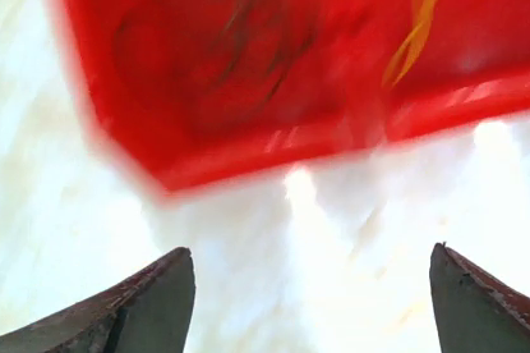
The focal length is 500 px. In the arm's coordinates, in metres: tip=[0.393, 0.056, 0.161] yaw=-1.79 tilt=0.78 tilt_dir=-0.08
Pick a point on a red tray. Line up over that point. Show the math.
Red tray: at (239, 5)
Spot straight below the gripper: (350, 199)
Gap right in the image ≈ -0.062 m
Gap up in the image ≈ 0.109 m
Image right, in the arm's axes = (cos(yaw), sin(yaw)) = (cos(-1.79), sin(-1.79)) = (-0.217, -0.976)
Image up, in the arm's axes = (-sin(yaw), cos(yaw)) = (0.976, -0.217)
Move = gap right * image right + gap up * image up = -0.062 * (-0.217, -0.976) + 0.109 * (0.976, -0.217) = (0.120, 0.037) m
New position = tip + move = (0.393, 0.056) + (0.120, 0.037) = (0.513, 0.093) m
Length of the move = sqrt(0.120^2 + 0.037^2) = 0.126 m
Already lined up (within 0.02 m)? 0.126 >= 0.02, so no
